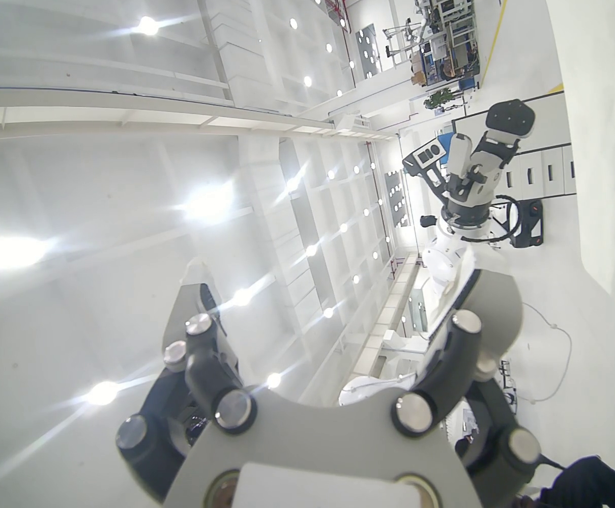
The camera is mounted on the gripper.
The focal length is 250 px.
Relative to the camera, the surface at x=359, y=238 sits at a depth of 21.4ft.
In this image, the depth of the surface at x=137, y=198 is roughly 9.9ft.
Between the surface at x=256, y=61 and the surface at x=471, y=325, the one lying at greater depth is the surface at x=256, y=61.
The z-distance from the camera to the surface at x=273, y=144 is 14.4ft.
